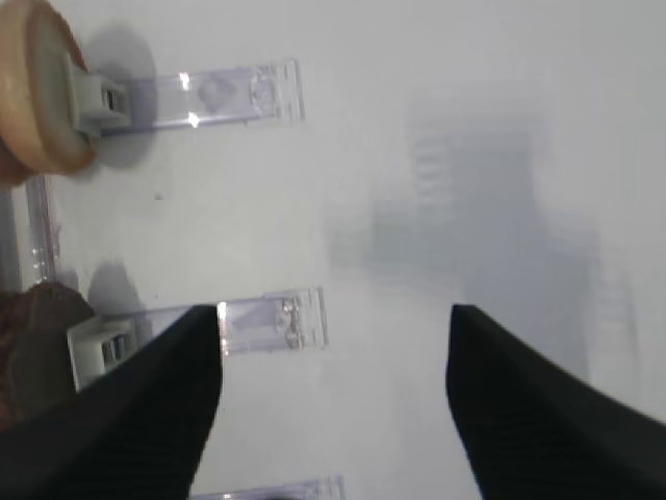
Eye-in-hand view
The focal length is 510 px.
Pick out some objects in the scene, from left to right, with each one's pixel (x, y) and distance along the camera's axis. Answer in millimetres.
dark brown round object: [35, 376], 255 mm
clear plastic strip: [45, 249], 327 mm
white plastic clip: [98, 103], 287 mm
clear plastic strip: [272, 91], 317 mm
clear plastic strip: [286, 320], 326 mm

